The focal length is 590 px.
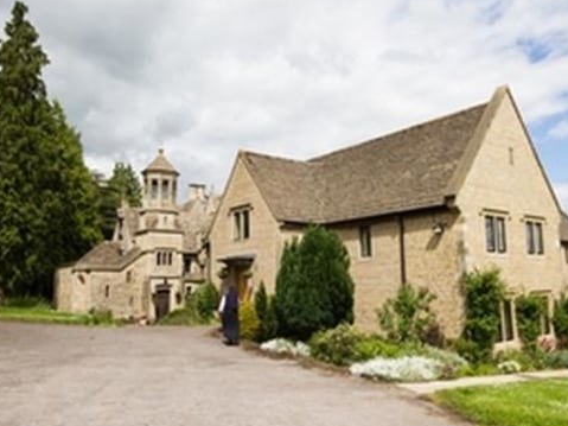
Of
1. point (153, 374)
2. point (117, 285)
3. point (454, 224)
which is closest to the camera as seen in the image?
point (153, 374)

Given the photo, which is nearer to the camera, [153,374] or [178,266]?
[153,374]

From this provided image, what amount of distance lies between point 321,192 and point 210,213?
24170mm

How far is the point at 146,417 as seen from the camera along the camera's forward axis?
398 inches

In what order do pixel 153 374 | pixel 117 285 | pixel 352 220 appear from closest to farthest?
pixel 153 374
pixel 352 220
pixel 117 285

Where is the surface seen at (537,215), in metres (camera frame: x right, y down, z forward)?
(10.91, 0.10, 24.74)

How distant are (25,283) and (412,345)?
120 feet

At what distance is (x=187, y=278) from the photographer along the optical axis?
4580 cm

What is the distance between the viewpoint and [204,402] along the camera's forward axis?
37.4ft

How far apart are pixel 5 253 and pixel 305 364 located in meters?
33.6

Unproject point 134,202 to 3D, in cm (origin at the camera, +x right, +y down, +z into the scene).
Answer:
(-1932, -139, 7678)

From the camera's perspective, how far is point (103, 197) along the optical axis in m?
68.1

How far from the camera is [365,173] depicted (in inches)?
1071

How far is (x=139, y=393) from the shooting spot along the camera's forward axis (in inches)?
480

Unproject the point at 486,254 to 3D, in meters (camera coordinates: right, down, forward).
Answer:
(7.69, 1.58, 21.92)

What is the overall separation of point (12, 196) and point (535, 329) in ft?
121

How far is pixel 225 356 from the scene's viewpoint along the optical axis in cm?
1846

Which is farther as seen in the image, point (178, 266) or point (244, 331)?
point (178, 266)

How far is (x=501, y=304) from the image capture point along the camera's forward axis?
21.0m

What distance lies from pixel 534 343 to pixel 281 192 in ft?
42.1

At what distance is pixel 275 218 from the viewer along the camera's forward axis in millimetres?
26233

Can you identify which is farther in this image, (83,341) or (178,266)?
(178,266)

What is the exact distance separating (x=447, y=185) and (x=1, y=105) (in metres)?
36.5
